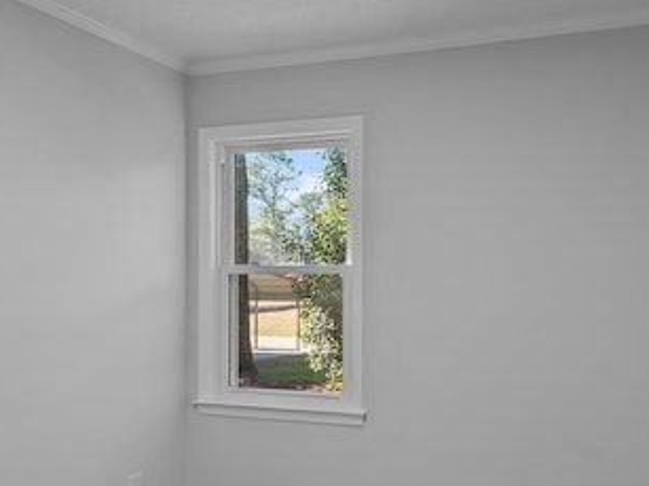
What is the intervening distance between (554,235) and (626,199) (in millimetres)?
360

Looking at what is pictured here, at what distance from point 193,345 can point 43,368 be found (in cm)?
91

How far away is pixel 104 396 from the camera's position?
3405mm

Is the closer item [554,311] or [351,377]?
[554,311]

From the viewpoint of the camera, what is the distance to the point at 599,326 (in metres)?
2.78

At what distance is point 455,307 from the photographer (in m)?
3.13

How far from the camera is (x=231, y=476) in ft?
12.2

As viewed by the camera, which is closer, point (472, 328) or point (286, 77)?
point (472, 328)

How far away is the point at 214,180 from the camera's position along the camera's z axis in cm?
392

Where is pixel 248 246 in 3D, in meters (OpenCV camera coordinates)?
(-0.41, 0.03, 3.93)

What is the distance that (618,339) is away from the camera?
8.98 ft

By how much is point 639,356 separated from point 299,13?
218cm

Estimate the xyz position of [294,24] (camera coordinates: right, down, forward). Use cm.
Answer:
(-11, -102, 324)

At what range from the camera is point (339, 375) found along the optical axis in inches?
141

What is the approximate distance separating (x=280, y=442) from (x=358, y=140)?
1659 mm

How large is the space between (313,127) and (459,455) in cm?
184

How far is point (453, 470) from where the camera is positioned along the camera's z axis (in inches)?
122

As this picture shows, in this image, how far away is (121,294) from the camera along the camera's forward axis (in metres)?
3.53

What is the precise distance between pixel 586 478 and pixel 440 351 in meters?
0.91

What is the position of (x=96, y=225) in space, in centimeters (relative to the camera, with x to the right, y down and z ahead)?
(-104, -7, 341)

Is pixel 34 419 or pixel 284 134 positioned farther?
pixel 284 134
